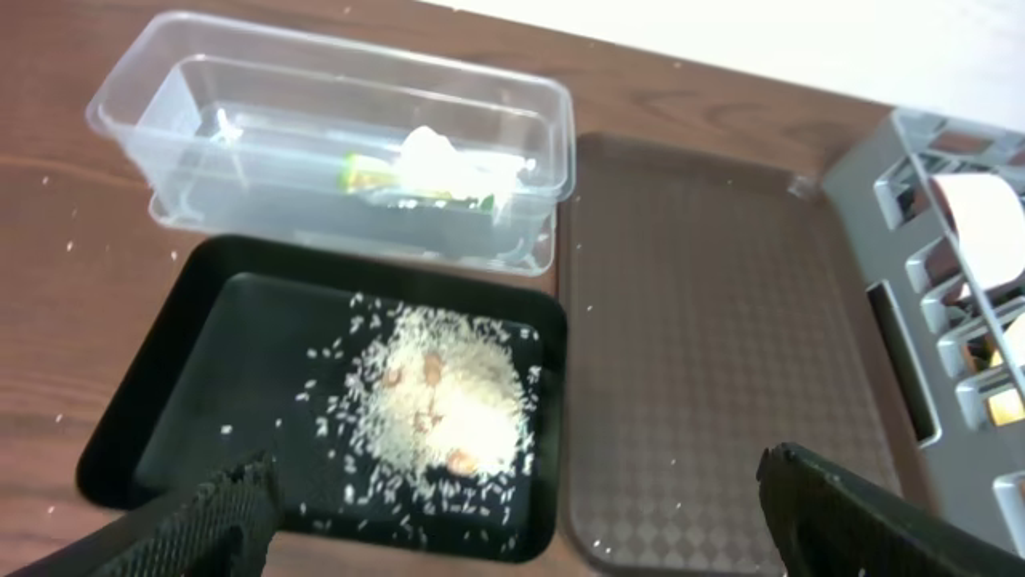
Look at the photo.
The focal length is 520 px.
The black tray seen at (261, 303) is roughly 18.5 centimetres across.
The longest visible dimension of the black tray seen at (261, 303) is 27.3 centimetres.
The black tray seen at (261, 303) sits 38.8 centimetres from the camera.
